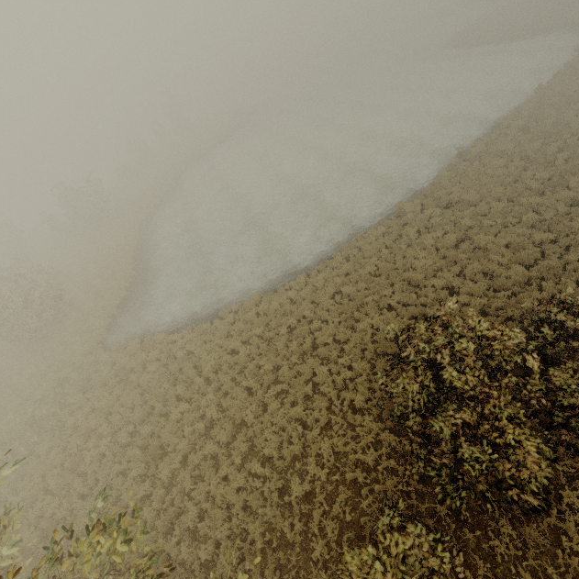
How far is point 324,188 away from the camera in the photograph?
2532 centimetres

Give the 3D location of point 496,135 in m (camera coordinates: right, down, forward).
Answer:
(14.81, -11.01, 21.01)

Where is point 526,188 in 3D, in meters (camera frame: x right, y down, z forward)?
(13.19, -5.62, 16.39)

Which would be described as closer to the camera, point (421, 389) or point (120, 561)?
point (120, 561)

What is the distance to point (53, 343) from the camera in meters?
20.9

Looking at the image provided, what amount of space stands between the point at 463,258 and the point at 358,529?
1209 centimetres

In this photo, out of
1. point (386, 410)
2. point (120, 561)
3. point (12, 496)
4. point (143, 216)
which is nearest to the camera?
point (120, 561)

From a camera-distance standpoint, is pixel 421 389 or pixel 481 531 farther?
pixel 481 531

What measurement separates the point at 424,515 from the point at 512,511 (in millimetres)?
2457

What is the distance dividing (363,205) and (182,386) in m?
16.7

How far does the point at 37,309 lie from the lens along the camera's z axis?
21.2m

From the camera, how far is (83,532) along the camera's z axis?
11.0m

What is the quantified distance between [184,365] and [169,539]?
6839 mm

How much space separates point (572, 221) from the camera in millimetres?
13930

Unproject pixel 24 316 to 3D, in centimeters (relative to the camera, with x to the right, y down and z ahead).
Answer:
(-1813, 182, 2005)

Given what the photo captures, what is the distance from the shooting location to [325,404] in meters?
11.3

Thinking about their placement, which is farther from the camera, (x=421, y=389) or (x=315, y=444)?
(x=315, y=444)

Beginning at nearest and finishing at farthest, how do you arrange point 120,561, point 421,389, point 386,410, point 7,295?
point 120,561
point 421,389
point 386,410
point 7,295

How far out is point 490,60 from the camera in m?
34.0

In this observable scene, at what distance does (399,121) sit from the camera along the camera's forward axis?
30577 mm
